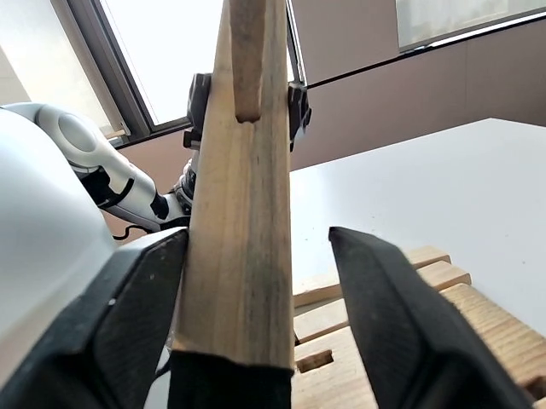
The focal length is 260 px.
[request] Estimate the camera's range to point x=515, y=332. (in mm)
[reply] 220 mm
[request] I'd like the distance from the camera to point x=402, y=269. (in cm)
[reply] 6.7 cm
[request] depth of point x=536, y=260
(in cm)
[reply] 30.0 cm
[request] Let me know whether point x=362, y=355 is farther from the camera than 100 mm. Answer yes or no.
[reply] No
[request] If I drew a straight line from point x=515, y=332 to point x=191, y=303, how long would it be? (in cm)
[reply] 28.2 cm
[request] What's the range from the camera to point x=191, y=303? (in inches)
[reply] 3.5 in
